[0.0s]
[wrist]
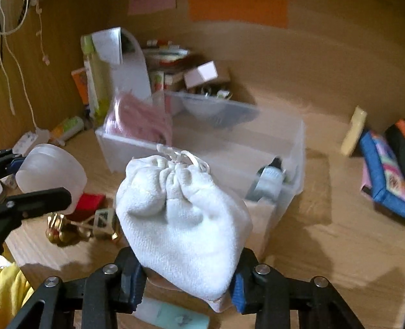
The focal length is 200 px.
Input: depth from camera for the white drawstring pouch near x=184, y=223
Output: About 81 millimetres.
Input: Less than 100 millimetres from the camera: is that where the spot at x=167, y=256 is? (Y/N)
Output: Y.
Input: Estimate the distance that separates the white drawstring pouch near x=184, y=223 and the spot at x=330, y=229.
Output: About 225 millimetres.
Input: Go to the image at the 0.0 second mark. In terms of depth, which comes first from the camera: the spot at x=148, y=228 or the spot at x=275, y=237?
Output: The spot at x=148, y=228.
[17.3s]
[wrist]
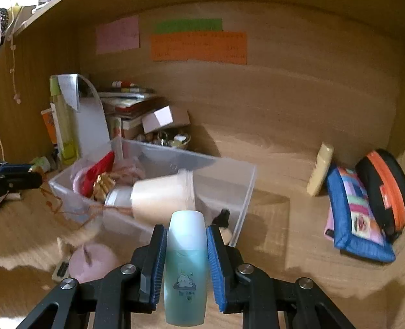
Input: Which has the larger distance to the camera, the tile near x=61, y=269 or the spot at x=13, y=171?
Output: The tile near x=61, y=269.
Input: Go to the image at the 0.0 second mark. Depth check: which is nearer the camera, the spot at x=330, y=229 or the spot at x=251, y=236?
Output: The spot at x=251, y=236.
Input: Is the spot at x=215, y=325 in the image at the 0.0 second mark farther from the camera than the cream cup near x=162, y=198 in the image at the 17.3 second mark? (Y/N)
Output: N.
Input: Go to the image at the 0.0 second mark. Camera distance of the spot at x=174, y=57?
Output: About 334 millimetres.
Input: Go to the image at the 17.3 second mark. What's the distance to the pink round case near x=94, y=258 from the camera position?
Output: About 170 millimetres.
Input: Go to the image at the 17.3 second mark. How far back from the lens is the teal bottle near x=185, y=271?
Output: About 91 millimetres.
